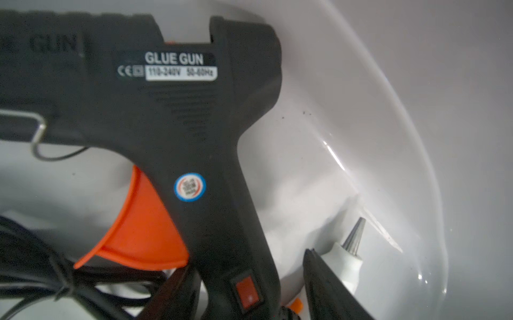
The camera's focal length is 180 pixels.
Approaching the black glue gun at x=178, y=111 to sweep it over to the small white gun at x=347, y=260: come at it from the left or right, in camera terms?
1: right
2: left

2

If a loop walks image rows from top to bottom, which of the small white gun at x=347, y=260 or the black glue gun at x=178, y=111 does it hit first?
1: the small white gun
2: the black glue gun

2

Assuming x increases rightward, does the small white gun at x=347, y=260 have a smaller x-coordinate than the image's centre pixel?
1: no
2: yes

1

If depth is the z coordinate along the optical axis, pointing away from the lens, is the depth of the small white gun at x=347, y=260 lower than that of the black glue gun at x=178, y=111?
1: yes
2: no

2

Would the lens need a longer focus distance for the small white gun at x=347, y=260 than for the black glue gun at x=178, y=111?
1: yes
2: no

1

